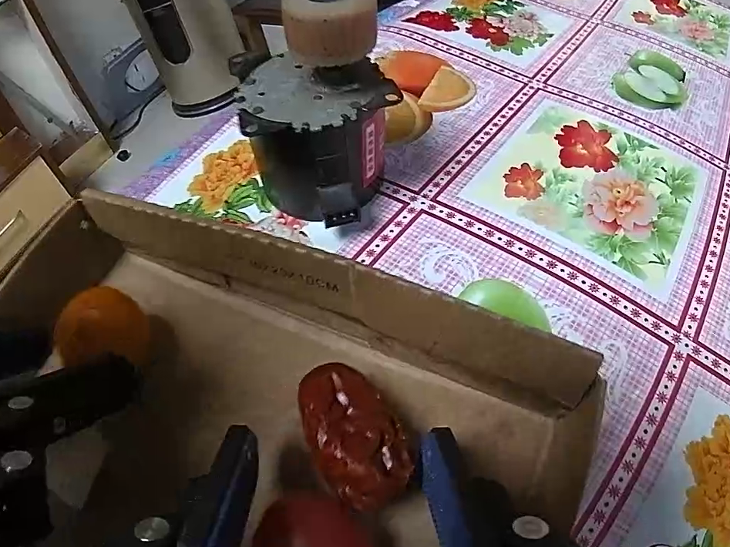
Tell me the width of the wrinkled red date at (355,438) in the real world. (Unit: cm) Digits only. 2.4
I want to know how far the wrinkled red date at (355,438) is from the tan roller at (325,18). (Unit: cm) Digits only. 12.9
